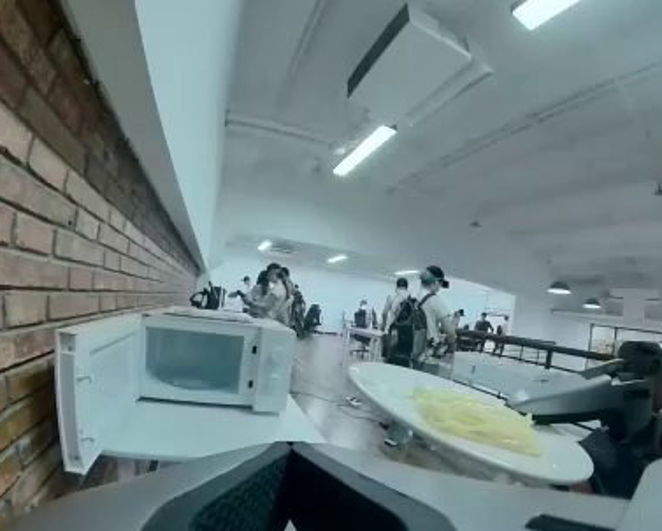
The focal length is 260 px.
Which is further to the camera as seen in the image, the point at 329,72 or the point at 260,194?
the point at 260,194

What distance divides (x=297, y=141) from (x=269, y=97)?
626 millimetres

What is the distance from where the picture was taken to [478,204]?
4.54 m

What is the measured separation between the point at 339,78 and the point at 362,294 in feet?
11.79

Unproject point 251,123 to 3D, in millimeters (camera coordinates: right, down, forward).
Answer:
(-784, -1526, 2640)

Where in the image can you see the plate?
(552, 461)

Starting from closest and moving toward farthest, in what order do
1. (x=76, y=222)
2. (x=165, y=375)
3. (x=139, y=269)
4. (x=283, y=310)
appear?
(x=76, y=222) → (x=165, y=375) → (x=139, y=269) → (x=283, y=310)

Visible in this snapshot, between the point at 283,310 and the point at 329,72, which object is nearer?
the point at 329,72

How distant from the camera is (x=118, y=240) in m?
0.64

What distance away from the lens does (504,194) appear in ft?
13.17

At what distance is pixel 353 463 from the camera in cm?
8.0

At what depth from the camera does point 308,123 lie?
2.88 metres

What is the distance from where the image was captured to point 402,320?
2196mm

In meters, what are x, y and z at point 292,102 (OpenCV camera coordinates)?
(-0.345, -1.682, 2.576)

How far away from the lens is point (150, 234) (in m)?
0.97

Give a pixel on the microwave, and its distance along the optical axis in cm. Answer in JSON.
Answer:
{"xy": [201, 359], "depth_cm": 82.3}

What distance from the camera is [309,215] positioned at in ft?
13.54

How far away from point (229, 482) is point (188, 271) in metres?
2.78

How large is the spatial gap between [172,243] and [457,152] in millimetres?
3392
